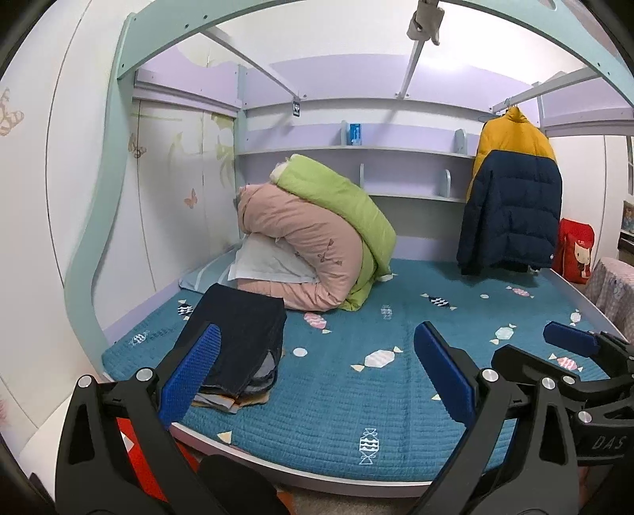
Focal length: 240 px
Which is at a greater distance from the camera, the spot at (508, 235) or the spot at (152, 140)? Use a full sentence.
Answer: Of the spot at (508, 235) and the spot at (152, 140), the camera is farther from the spot at (508, 235).
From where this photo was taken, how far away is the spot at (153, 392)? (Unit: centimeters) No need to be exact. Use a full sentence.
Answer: Looking through the camera, the spot at (153, 392) is about 6 centimetres away.
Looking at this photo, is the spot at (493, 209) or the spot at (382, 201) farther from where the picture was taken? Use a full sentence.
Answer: Depth comparison of the spot at (493, 209) and the spot at (382, 201): the farther is the spot at (382, 201).
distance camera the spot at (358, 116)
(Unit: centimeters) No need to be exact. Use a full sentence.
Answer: The z-distance from the camera to the spot at (358, 116) is 116 centimetres.
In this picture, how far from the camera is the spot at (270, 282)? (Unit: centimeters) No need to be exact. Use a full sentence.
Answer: The spot at (270, 282) sits 88 centimetres from the camera.
